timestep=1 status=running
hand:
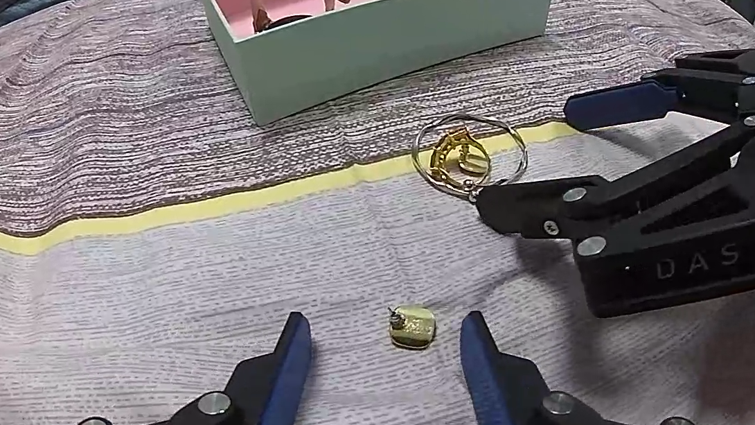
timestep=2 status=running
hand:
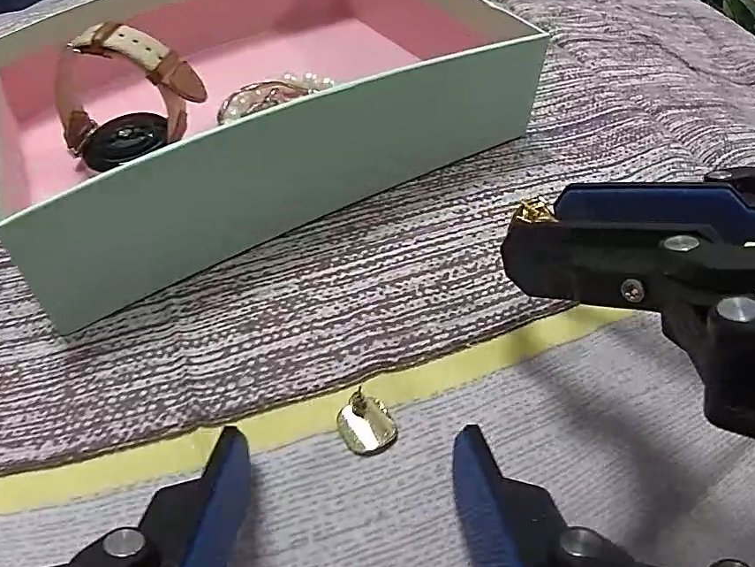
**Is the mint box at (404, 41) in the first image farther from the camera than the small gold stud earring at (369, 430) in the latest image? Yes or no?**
Yes.

